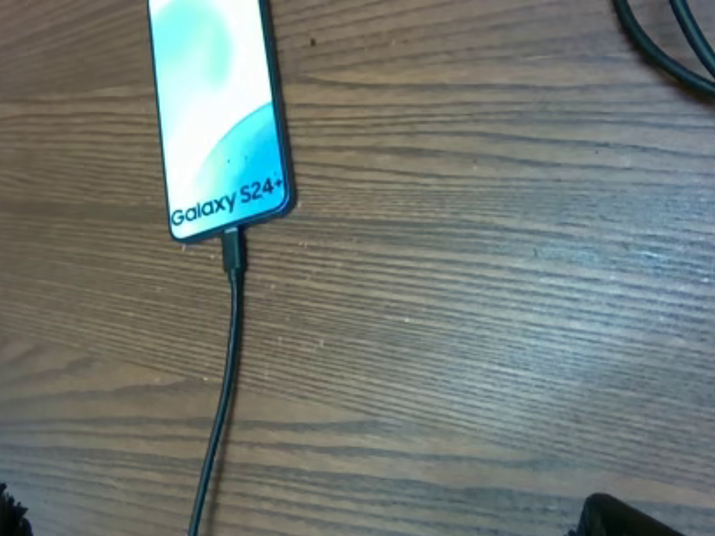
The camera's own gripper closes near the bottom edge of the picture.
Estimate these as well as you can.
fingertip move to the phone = 4.3 cm to the left / 3.0 cm up / 23.6 cm forward.
